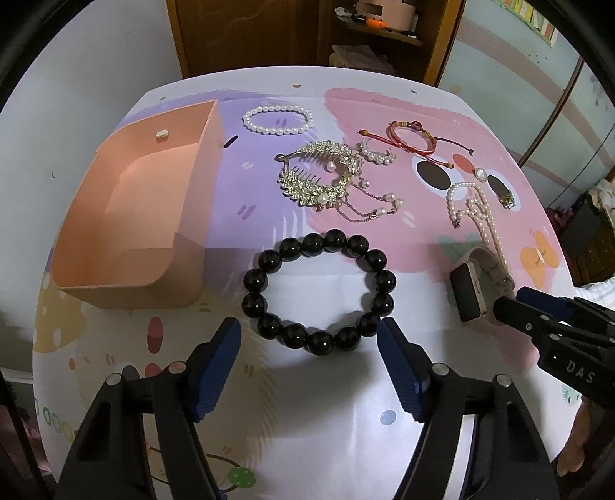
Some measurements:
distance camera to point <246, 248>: 0.16 meters
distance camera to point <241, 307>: 0.14 meters
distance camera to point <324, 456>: 0.11 meters
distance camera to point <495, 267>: 0.15 meters
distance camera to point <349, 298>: 0.15 meters
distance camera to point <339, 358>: 0.13 meters
